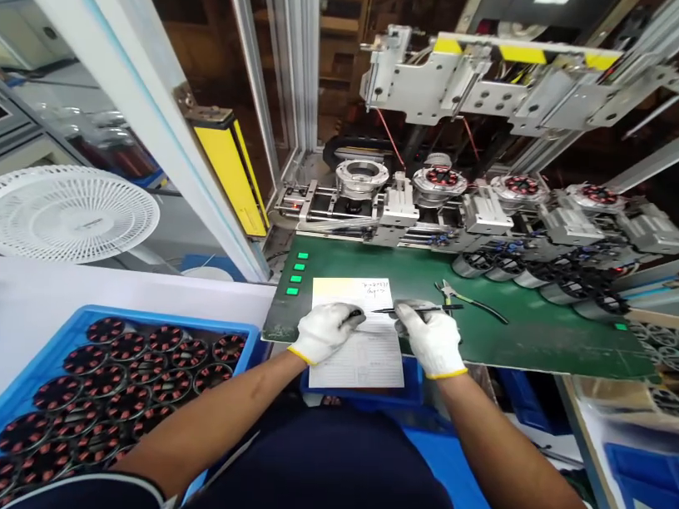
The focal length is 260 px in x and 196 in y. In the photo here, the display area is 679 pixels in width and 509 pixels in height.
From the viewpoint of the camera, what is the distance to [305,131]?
3.169 feet

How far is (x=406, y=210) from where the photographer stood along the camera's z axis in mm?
436

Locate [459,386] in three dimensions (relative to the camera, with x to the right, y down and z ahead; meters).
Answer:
(0.150, 0.217, 0.342)

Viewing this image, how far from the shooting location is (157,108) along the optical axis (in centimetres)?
21.7

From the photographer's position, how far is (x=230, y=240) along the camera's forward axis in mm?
491

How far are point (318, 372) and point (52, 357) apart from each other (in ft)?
1.608

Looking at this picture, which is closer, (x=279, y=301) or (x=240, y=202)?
(x=240, y=202)

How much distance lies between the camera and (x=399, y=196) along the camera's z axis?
456mm

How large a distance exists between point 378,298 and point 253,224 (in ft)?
1.001

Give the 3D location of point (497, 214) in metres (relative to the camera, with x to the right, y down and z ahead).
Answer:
(0.264, -0.088, 0.435)

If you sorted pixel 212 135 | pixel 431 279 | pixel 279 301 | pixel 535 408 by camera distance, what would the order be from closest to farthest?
pixel 212 135 → pixel 279 301 → pixel 431 279 → pixel 535 408

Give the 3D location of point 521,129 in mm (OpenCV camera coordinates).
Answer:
(403, -366, 559)

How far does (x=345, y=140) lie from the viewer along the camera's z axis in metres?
0.916

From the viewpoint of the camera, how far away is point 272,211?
0.642 m

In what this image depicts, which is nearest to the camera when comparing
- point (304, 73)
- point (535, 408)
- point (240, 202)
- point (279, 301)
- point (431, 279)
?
point (240, 202)

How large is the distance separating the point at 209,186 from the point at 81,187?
1.080ft

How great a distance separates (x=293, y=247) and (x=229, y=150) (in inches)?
13.50

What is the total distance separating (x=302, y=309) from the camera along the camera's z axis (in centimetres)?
51.0

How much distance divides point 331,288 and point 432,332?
0.228 m

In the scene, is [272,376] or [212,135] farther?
[272,376]

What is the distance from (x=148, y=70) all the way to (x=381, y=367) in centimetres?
56.1

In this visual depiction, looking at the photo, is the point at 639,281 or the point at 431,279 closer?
the point at 431,279

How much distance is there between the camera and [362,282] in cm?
54.8
